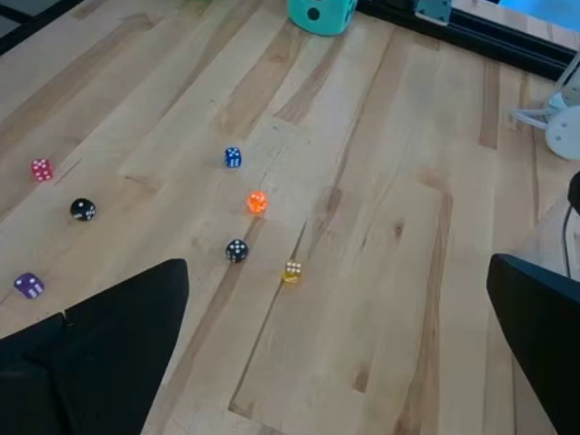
Suppose someone nudged the orange die located at x=257, y=199 closer to the gripper. In the camera's view, would it shift right or left? -> Right
From the wrist camera's view, which side of the orange die located at x=257, y=199 faces away from the gripper: right or left? -> Left
